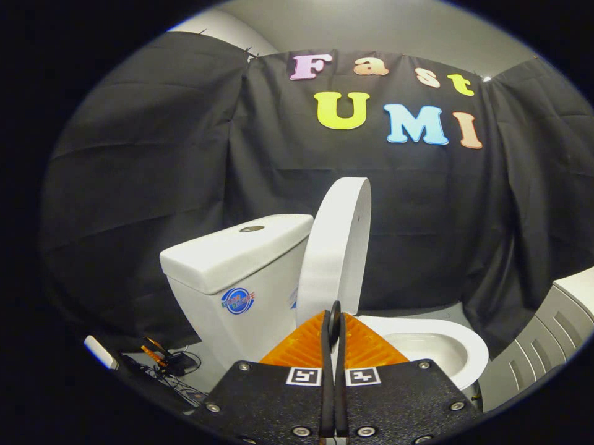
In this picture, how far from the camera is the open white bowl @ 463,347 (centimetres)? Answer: About 27.1cm from the camera.
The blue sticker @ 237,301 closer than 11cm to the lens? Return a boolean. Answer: false
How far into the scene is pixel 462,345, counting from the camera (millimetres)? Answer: It's roughly 276mm from the lens.
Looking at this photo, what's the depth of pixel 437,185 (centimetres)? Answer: 93.8cm.
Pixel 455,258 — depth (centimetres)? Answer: Estimated at 94.6cm.
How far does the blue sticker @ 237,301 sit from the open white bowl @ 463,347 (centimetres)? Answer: The distance is about 52.3cm.
